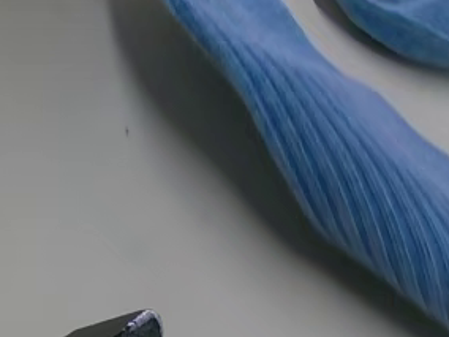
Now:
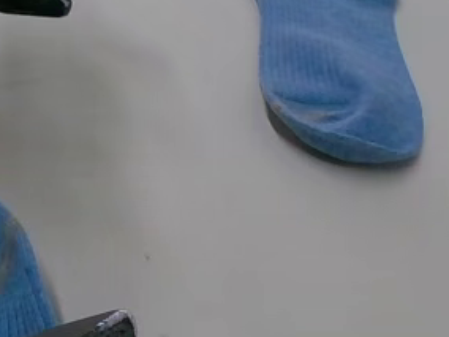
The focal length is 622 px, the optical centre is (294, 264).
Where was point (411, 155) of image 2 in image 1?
out of view
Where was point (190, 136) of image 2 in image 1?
out of view
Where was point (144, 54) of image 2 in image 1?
out of view
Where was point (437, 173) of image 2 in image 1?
out of view
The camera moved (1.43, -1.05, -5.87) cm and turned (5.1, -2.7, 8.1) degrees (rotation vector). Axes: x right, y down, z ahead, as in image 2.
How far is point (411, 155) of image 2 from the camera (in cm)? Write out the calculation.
In image 1: out of view, so can't triangulate
Depth by eye: about 26.4 cm
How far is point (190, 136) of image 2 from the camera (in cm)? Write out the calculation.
In image 1: out of view, so can't triangulate
Depth by eye: about 25.1 cm
